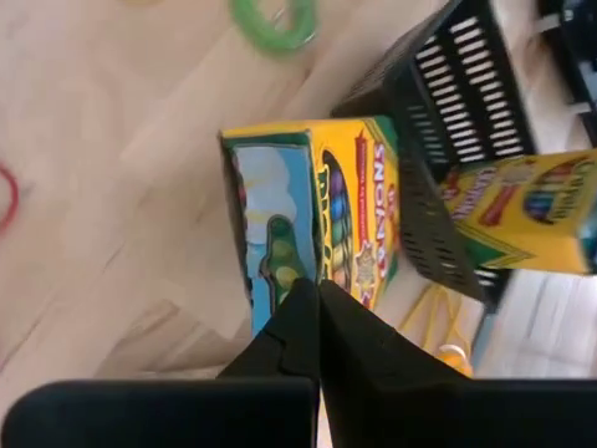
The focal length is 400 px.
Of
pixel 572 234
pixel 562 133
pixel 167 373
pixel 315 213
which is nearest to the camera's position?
pixel 315 213

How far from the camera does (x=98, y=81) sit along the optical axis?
0.15 metres

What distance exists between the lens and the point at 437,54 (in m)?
0.26

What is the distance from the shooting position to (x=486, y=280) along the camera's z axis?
239 millimetres

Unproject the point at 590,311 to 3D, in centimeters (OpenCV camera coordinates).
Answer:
(35.2, 10.6, 49.9)

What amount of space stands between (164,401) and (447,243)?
0.687ft

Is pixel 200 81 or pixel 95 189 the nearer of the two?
pixel 95 189

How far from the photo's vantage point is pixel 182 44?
0.569ft

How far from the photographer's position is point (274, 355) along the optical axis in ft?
0.21

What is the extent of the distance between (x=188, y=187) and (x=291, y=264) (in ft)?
0.26

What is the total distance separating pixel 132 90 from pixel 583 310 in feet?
1.77

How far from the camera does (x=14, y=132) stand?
135mm

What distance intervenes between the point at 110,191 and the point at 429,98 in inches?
8.37

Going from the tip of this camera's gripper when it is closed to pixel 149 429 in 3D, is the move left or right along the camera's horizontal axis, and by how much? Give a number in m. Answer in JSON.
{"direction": "left", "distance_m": 0.019}

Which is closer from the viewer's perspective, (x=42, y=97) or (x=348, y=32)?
(x=42, y=97)

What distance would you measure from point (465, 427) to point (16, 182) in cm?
15.3

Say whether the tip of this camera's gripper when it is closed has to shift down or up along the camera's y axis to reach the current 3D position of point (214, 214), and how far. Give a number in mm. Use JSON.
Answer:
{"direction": "up", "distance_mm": 23}

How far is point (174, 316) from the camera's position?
172mm

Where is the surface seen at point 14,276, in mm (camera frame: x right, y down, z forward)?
(-99, 18, 135)

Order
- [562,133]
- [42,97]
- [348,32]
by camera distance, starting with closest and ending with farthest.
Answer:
[42,97] < [348,32] < [562,133]

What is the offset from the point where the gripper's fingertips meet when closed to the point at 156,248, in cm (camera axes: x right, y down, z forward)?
(-6.5, -0.9, 5.7)

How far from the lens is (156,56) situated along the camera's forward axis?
6.55 inches

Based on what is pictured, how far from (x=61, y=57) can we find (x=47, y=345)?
0.10 metres

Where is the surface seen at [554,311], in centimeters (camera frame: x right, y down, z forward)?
(26.6, 9.2, 43.0)

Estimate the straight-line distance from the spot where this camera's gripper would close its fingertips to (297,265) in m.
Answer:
0.01

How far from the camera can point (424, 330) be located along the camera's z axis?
11.31 inches

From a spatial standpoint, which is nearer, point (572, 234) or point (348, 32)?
point (572, 234)
